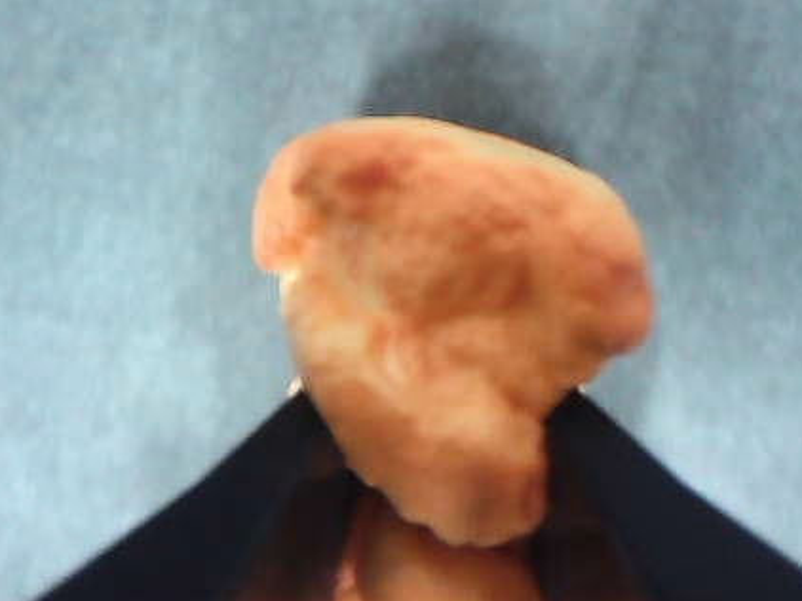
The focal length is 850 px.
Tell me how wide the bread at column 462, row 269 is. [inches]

Just about 1.6 in.

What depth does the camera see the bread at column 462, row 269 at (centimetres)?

I'd say 9.1 cm.

